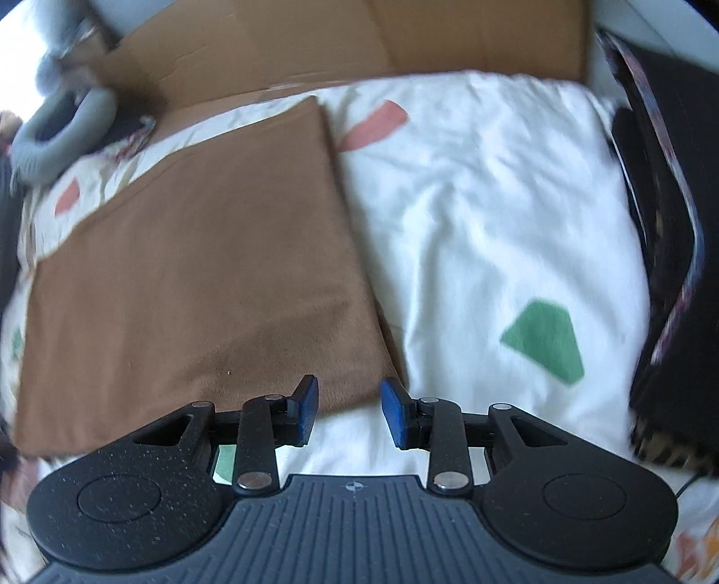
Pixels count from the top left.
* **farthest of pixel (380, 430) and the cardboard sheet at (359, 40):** cardboard sheet at (359, 40)
